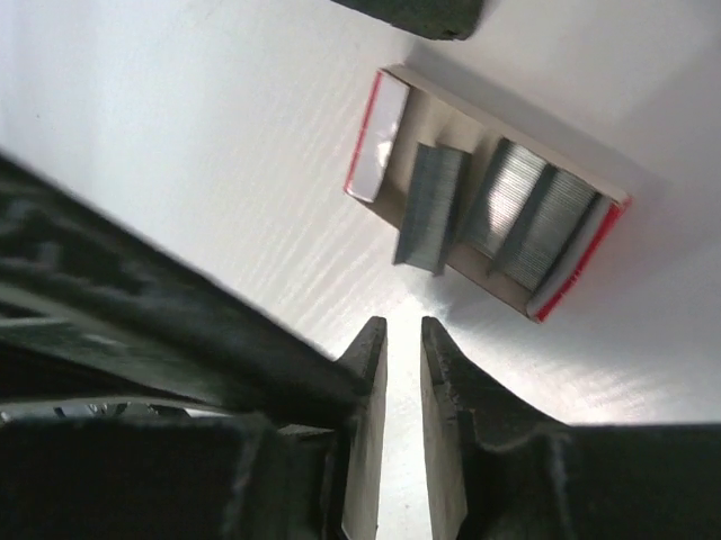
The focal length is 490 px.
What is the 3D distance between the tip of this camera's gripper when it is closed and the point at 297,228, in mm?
56

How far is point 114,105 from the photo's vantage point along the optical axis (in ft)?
0.75

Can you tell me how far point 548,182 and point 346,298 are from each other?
0.294ft

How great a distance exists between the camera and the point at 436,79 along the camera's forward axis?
0.12m

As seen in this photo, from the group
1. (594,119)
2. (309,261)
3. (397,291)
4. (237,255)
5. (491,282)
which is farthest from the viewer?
(237,255)

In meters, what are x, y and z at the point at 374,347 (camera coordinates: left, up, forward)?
(-0.004, -0.018, 0.113)

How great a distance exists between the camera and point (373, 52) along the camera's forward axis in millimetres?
130

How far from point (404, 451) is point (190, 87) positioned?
0.530ft

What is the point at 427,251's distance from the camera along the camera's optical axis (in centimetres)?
12.9

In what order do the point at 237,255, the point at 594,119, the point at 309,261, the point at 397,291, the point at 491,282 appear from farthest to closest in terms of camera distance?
the point at 237,255 > the point at 309,261 > the point at 397,291 > the point at 491,282 > the point at 594,119

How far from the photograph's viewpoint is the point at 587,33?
9.5 centimetres

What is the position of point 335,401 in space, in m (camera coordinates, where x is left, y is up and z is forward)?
(0.003, -0.016, 0.061)

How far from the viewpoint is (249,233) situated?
199 mm

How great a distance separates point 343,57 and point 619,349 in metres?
0.11

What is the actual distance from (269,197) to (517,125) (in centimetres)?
10.0

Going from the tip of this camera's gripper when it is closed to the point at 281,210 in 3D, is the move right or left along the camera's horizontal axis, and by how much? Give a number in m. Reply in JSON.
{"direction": "left", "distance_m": 0.042}

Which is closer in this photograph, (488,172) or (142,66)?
(488,172)

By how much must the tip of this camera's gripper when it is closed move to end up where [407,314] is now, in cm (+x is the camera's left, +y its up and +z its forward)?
(-0.3, 0.3, 1.1)

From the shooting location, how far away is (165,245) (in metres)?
0.25

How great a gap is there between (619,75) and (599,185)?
2.2cm

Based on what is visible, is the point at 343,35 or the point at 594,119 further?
the point at 343,35

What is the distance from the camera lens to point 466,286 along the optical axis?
140 mm

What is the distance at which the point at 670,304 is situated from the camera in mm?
104

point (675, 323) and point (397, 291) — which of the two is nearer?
point (675, 323)

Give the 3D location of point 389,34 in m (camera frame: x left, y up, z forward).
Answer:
(-0.008, 0.061, 0.125)

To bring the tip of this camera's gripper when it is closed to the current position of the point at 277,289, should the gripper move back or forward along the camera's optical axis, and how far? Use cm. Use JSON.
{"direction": "forward", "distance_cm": 5.3}

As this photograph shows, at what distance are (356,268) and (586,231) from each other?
0.08 meters
